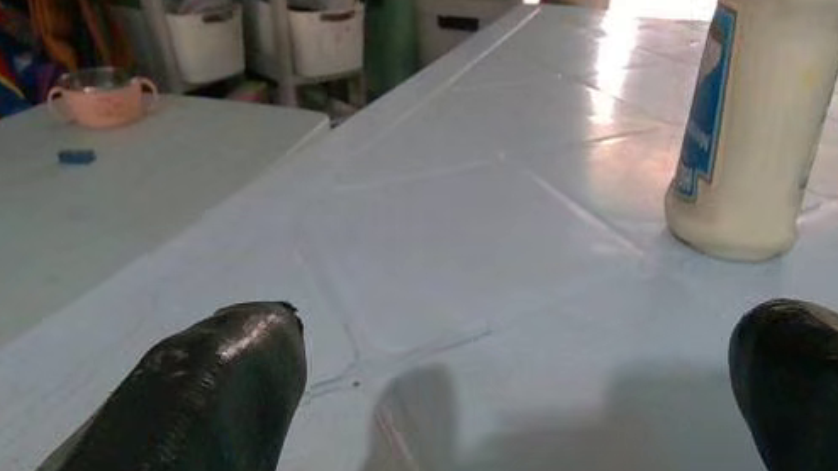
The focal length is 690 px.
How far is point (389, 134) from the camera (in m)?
0.37
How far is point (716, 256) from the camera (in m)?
0.26
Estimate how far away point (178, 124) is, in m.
1.13
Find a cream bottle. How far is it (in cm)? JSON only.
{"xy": [770, 75], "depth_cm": 21.9}
